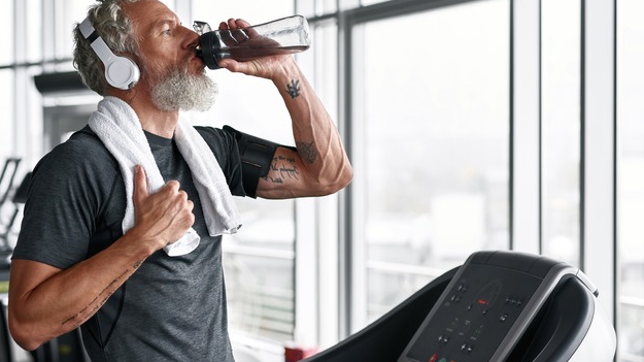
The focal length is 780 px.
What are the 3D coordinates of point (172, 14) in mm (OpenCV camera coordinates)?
(-301, -334, 1568)

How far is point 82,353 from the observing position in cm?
330

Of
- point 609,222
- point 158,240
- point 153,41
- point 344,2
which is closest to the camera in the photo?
point 158,240

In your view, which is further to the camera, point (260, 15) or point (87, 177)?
point (260, 15)

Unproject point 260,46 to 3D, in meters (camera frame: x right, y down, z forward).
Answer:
(-0.13, -0.27, 1.58)

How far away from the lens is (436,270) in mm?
4007

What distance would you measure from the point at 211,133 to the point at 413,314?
0.63 metres

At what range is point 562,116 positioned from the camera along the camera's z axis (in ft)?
9.33

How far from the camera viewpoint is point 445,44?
378cm

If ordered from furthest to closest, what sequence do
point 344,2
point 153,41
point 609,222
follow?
point 344,2, point 609,222, point 153,41

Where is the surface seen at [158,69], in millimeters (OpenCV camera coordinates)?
(-318, -216, 1513)

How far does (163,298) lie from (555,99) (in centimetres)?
191

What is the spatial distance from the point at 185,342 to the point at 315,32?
8.24ft

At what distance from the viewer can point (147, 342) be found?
4.57ft

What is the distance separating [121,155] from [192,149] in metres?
0.18

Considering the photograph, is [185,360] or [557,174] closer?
[185,360]

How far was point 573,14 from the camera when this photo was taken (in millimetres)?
2721

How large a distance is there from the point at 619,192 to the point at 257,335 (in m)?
2.57

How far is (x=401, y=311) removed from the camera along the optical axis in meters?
1.82

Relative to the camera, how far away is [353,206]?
3.63m

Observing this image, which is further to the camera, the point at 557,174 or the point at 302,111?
the point at 557,174

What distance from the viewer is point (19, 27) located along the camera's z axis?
5.28 meters

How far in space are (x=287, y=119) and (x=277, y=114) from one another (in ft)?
0.33
